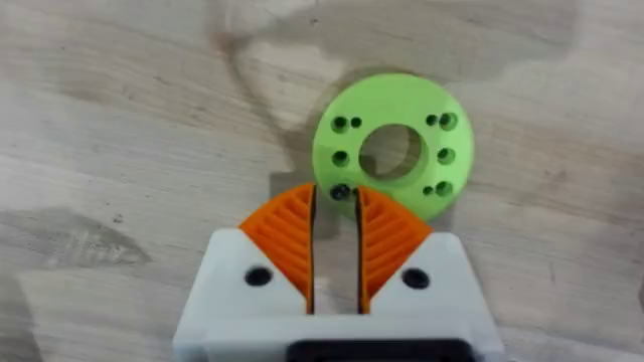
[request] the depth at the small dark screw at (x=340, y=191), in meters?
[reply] 0.198
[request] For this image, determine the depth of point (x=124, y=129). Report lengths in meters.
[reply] 0.220
